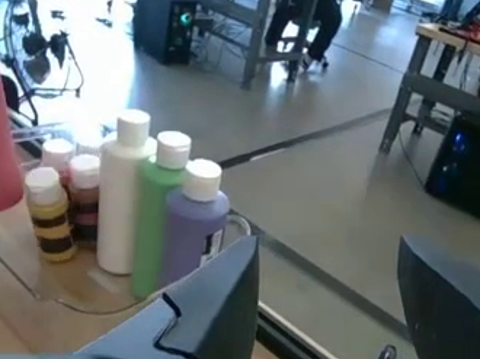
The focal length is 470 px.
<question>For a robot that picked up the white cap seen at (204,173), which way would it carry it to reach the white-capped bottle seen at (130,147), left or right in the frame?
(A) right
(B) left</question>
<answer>B</answer>
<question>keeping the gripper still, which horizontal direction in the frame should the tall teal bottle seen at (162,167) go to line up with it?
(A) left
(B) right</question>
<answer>B</answer>
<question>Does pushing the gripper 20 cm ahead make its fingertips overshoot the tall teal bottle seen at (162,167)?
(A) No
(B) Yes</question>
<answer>A</answer>
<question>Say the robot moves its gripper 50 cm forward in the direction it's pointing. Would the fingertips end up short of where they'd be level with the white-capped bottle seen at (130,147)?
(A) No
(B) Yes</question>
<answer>A</answer>
